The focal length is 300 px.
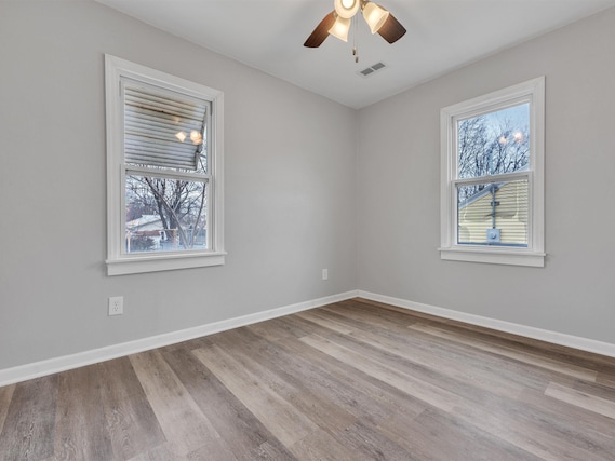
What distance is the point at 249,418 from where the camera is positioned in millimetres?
1607

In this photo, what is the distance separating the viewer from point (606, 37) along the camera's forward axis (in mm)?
2186

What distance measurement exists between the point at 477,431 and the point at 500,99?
280 cm

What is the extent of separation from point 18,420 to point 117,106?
2.09 metres

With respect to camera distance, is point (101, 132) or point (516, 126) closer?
point (101, 132)

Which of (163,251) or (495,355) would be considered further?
(163,251)

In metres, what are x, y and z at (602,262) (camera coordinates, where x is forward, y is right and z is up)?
(2.22, 2.29, -0.25)

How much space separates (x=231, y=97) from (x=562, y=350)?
3.65 meters

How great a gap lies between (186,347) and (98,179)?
4.86 feet

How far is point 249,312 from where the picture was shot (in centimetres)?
314

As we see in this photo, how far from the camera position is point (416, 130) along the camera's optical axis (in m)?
3.46

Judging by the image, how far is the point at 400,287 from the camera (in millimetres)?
3661

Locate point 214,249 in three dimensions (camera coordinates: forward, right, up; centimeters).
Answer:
(292, -88, -19)

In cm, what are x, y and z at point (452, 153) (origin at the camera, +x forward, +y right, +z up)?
(320, 158, 84)

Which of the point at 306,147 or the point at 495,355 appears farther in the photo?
the point at 306,147

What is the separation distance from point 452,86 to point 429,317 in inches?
98.0

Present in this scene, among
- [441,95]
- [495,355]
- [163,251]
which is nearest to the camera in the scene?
[495,355]

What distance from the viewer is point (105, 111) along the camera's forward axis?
2321mm

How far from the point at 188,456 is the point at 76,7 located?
117 inches

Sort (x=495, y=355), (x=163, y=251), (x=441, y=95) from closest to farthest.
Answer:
(x=495, y=355), (x=163, y=251), (x=441, y=95)

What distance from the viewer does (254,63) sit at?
3.07m

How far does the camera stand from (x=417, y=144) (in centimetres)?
346

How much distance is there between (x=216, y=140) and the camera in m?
2.89
